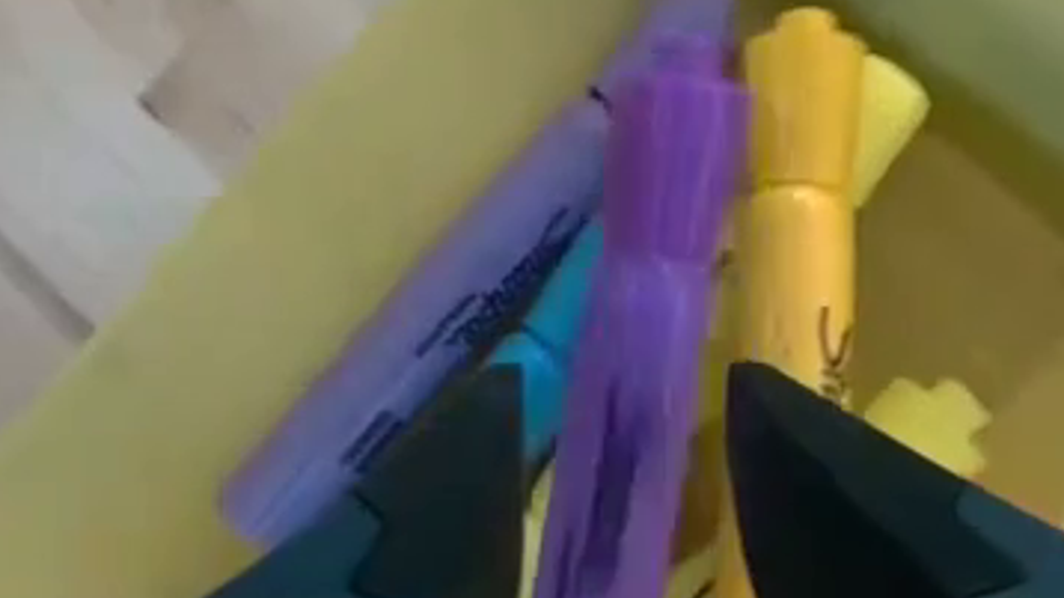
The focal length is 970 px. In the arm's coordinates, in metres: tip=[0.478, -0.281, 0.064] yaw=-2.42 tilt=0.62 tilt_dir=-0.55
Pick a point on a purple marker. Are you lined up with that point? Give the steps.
Purple marker: at (628, 406)
Where the gripper would land if lowered straight down: (660, 422)
Gap right in the image ≈ -0.004 m
Gap up in the image ≈ 0.002 m
Image right, in the arm's axes = (cos(yaw), sin(yaw)) = (cos(-2.42), sin(-2.42)) = (-0.751, -0.661)
Image up, in the arm's axes = (-sin(yaw), cos(yaw)) = (0.661, -0.751)
Move = gap right × image right + gap up × image up = -0.004 × (-0.751, -0.661) + 0.002 × (0.661, -0.751) = (0.004, 0.001) m
Goal = tip + move = (0.478, -0.281) + (0.004, 0.001) = (0.482, -0.280) m
Length of the move = √(0.004² + 0.001²) = 0.004 m
Lined up (within 0.02 m)? 0.004 < 0.02, so yes
